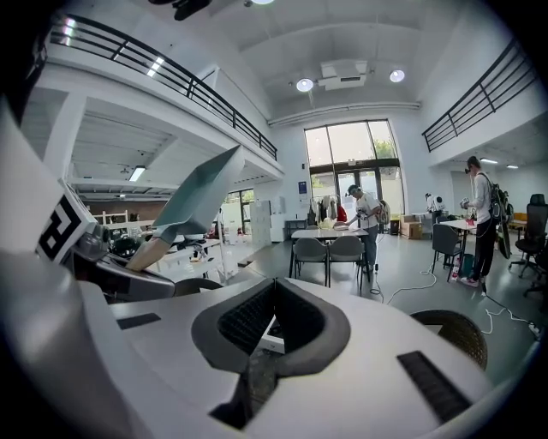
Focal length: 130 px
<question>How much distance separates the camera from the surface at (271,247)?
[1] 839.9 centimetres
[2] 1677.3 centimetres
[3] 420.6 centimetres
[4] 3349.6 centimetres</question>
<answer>[3]</answer>
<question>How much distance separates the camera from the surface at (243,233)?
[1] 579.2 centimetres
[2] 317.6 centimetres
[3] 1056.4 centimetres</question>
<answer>[1]</answer>
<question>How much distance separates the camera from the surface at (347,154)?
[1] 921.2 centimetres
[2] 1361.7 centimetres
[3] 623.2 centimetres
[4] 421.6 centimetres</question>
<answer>[4]</answer>
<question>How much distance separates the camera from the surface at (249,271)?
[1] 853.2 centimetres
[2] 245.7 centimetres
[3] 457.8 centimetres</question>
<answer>[2]</answer>
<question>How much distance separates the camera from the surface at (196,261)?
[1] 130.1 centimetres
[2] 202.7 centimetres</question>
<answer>[2]</answer>
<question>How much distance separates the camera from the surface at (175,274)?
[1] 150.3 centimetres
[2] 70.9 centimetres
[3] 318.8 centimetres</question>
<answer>[1]</answer>
